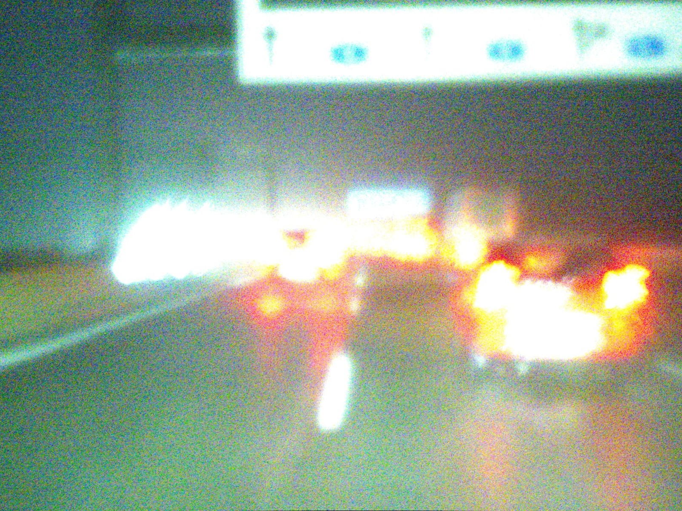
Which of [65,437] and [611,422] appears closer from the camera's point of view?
[65,437]

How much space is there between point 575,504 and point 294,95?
94.6 ft

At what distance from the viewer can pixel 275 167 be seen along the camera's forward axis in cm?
3680

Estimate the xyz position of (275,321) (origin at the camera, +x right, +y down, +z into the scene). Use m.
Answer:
(-1.65, 1.66, 36.95)

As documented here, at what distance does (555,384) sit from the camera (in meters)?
12.7

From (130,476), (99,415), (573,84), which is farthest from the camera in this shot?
(573,84)

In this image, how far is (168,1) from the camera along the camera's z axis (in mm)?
36254

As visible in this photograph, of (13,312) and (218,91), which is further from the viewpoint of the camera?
(218,91)

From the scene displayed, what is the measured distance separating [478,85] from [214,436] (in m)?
26.4

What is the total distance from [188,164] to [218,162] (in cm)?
76

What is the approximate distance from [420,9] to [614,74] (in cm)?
507

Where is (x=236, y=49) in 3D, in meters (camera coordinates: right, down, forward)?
(-2.59, -5.11, 36.39)

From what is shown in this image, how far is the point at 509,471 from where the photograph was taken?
932 centimetres

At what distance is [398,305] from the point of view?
3675 cm

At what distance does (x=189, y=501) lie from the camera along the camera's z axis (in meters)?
8.26

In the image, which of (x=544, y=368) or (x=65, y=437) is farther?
(x=544, y=368)

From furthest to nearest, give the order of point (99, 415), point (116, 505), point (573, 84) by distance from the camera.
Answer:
point (573, 84), point (99, 415), point (116, 505)

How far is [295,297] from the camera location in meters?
36.7

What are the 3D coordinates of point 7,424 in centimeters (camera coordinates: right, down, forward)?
(-259, 130, 1134)

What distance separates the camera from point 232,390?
1390cm

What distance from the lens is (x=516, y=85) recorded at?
36.3 meters

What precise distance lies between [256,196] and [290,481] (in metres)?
27.9

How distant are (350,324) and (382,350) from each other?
40.7 inches
